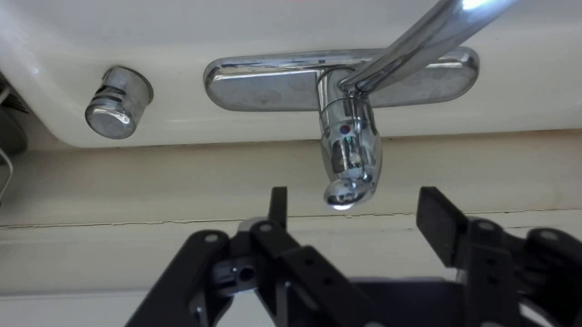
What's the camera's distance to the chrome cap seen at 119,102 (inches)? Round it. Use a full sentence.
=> The distance from the camera to the chrome cap seen at 119,102 is 11in.
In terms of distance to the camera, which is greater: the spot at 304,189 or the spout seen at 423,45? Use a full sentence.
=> Of the spot at 304,189 and the spout seen at 423,45, the more distant from the viewpoint is the spot at 304,189.
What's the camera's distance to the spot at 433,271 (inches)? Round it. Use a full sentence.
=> The spot at 433,271 is at a depth of 13in.
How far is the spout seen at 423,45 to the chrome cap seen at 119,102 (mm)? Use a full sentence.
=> The vector from the spout seen at 423,45 to the chrome cap seen at 119,102 has a length of 241mm.
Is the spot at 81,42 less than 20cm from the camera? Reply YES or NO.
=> NO
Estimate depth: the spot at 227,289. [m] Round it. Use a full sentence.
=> The camera sees the spot at 227,289 at a depth of 0.11m.
